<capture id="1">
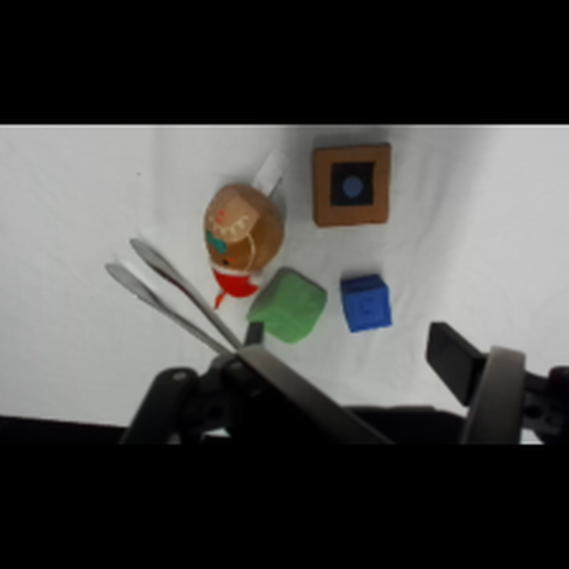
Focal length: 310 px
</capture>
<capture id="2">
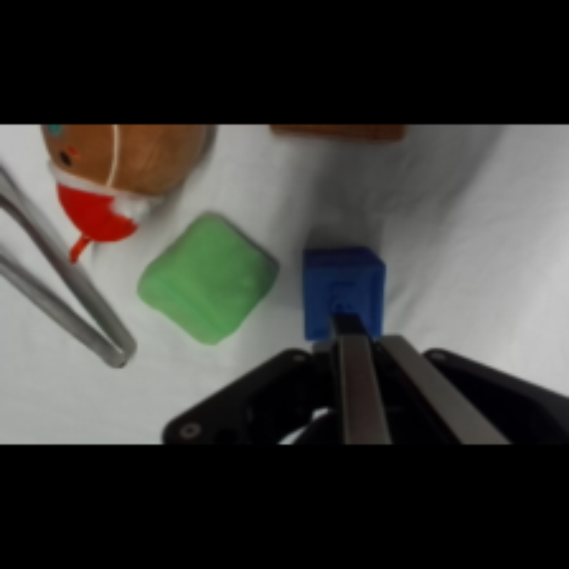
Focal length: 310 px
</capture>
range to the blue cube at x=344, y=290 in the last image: 8.4 inches
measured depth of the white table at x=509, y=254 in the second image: 10.0 inches
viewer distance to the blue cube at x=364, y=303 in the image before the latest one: 15.7 inches
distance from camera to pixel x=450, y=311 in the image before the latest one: 18.0 inches
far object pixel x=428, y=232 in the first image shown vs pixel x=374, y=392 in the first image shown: pixel x=374, y=392 in the first image shown
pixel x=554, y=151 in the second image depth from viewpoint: 8.9 inches
